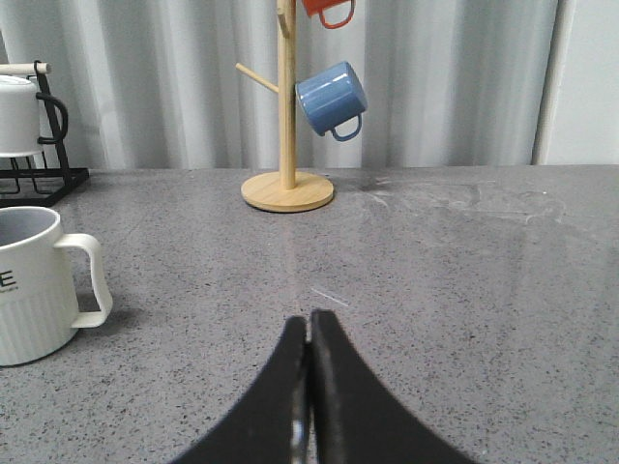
Tell me the distance between the spot at [384, 202] and the spot at [56, 129]. Measure in cm. Digits only.
=> 43.8
What is the depth value of the spot at [555, 273] (cm)? Digits only.
=> 45.2
What is the true 3D distance from the spot at [228, 39] to the spot at [394, 392] (cm)? Digits only.
=> 58.6
Please tell me the depth of the spot at [604, 305] as seen from the camera. Measure in cm. Digits only.
=> 40.1
Of the spot at [384, 202] and the spot at [228, 39], which sits deeper in the scene?
=> spot at [228, 39]
What is the depth value of the spot at [394, 392] (cm)? Digits only.
=> 31.6
Determine whether the spot at [56, 129] is located at a distance greater than 97 centimetres from the camera.
=> no
